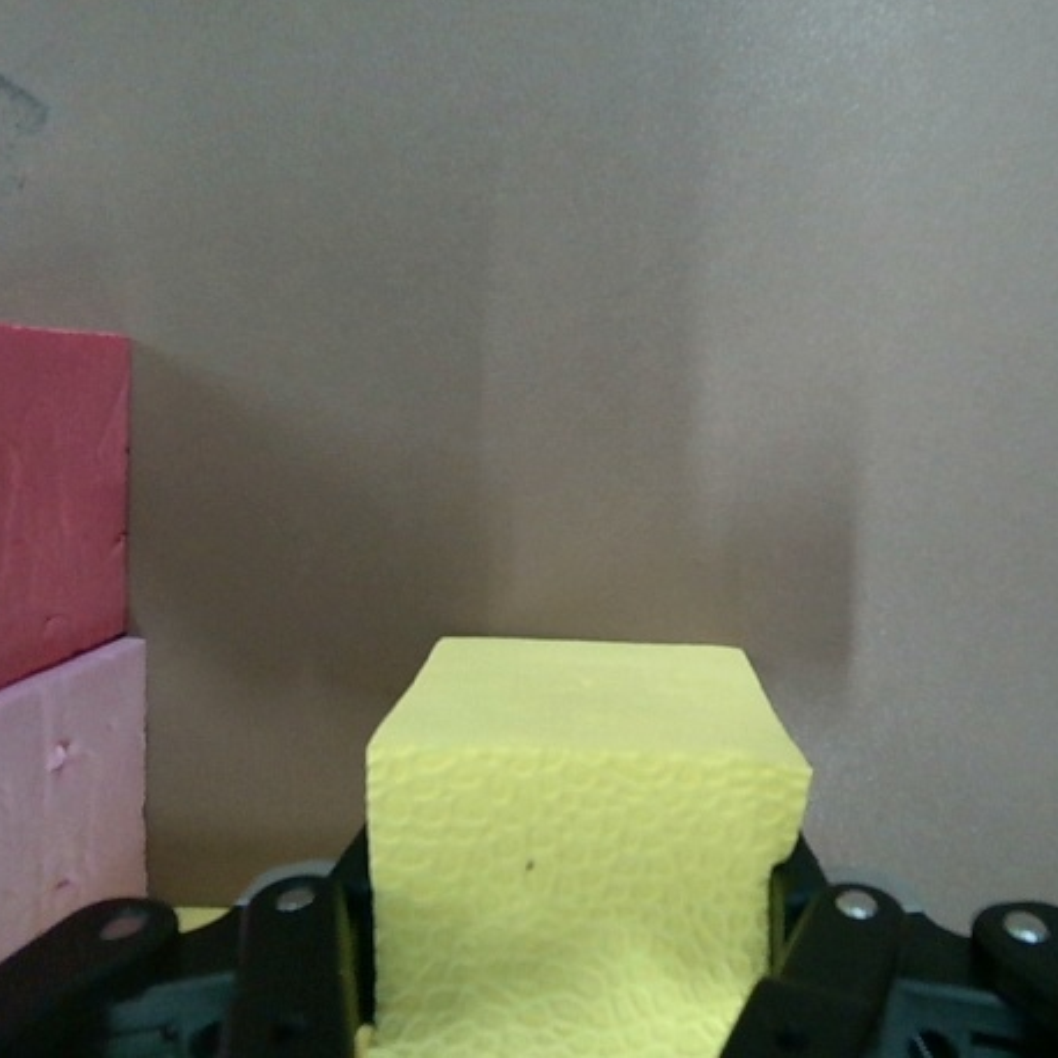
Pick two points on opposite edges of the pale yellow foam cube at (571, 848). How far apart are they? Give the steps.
True size ≈ 5.7 cm
Edges: (371, 848), (790, 848)
Apparent size = 790 - 371 = 419 px
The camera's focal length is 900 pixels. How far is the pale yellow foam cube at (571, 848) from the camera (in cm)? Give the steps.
Distance from the camera = focal length × true size / apparent size = 900 × 5.7 / 419 = 12.2 cm
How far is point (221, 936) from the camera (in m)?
0.113
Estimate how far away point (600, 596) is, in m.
0.178
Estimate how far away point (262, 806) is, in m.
0.185
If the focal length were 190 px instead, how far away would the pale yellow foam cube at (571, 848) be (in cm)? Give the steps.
Distance from the camera = focal length × true size / apparent size = 190 × 5.7 / 419 = 2.6 cm
